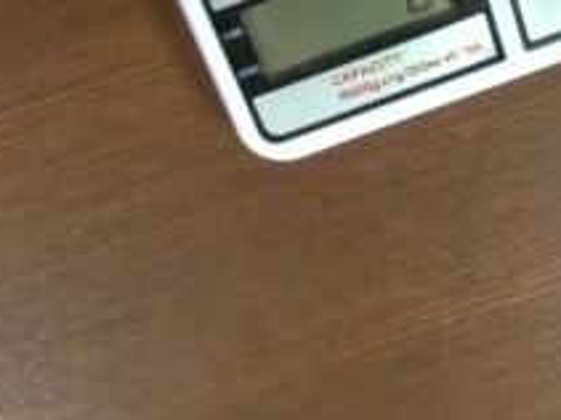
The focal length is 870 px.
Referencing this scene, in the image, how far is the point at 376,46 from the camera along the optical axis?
221 mm

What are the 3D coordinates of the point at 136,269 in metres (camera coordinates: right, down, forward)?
(-0.041, 0.017, 0.264)

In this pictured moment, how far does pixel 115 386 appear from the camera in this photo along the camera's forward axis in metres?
0.276

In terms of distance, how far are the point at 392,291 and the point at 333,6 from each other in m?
0.091

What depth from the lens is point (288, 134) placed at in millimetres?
232

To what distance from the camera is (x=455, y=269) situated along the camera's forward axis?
0.259 meters

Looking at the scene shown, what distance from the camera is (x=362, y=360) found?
0.270m

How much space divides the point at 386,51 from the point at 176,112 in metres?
0.063

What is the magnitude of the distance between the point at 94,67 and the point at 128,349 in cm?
8.5

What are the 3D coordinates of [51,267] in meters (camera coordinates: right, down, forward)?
(-0.065, 0.016, 0.265)

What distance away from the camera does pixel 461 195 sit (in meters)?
0.252

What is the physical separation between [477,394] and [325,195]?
0.082m

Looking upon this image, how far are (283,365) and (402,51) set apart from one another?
0.348 feet

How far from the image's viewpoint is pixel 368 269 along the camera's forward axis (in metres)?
0.261

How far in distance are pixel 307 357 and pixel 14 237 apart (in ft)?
0.302

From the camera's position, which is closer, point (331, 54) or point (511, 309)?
point (331, 54)

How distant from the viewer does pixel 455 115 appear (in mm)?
244

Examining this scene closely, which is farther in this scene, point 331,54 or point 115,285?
point 115,285

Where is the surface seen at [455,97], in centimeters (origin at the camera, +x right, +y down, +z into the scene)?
(4.7, -3.0, 22.7)

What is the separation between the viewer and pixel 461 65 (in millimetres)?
223
